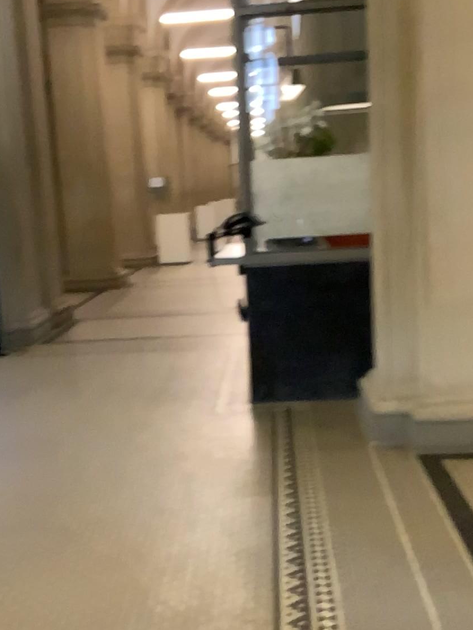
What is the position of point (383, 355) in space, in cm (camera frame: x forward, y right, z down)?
(487, 78, 22)

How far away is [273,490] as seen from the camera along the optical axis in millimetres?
4171

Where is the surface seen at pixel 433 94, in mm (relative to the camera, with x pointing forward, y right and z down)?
(4574, 980, -1099)

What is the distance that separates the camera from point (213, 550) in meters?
3.53

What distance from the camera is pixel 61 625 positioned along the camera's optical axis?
2.95 metres

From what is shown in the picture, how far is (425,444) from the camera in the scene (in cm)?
471

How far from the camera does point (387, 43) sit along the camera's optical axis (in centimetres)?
470

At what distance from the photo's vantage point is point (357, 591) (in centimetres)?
311

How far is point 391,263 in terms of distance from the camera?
484 cm

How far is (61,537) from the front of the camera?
3733 mm

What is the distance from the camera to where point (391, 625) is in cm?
287

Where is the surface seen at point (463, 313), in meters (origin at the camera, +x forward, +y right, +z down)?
(4.72, 1.17, -0.01)
